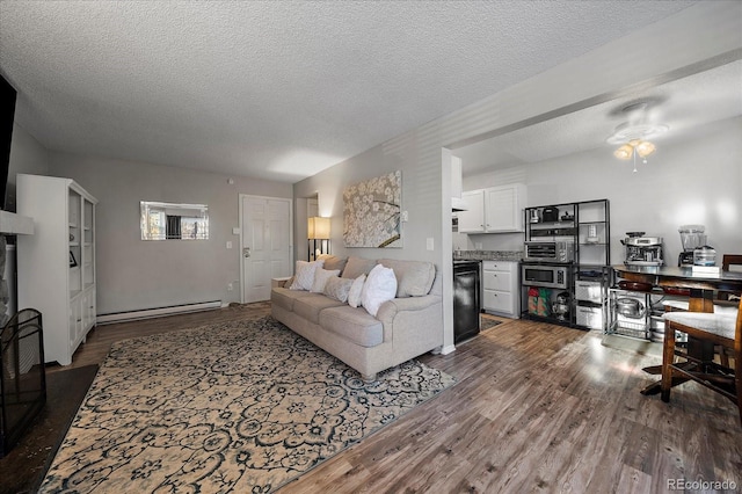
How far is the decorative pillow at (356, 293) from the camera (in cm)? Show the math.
Opposite edges: (361, 274), (355, 308)
Physical span ≈ 34.0 cm
Apparent span = sqrt((361 - 355)^2 + (308 - 274)^2) = 35 px
Focal length ≈ 280 px
Depth = focal length * physical span / apparent span = 280 * 34.0 / 35 = 272.0 cm
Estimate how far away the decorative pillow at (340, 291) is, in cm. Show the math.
Opposite edges: (342, 277), (334, 300)
Physical span ≈ 26.3 cm
Apparent span = sqrt((342 - 334)^2 + (300 - 277)^2) = 24 px
Depth = focal length * physical span / apparent span = 280 * 26.3 / 24 = 306.8 cm
